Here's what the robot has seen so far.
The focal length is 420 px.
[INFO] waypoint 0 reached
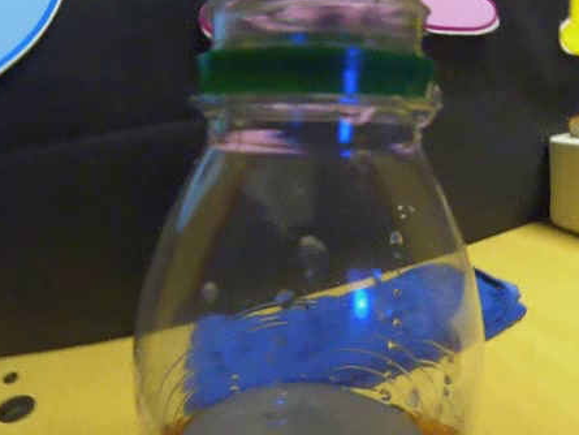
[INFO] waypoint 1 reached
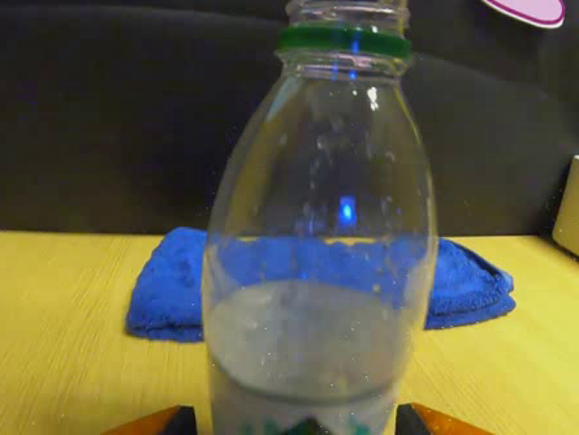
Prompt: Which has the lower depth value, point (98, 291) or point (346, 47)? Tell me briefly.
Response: Going with point (346, 47).

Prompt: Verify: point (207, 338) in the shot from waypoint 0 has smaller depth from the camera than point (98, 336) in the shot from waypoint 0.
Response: Yes.

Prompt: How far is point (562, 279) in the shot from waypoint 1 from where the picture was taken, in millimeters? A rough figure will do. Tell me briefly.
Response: 425 mm or so.

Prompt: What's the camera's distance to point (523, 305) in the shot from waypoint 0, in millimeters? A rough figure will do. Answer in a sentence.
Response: The depth is 352 mm.

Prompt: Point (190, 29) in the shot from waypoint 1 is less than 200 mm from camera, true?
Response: No.

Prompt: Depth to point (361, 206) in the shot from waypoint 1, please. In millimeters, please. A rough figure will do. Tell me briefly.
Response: 81 mm from the camera.

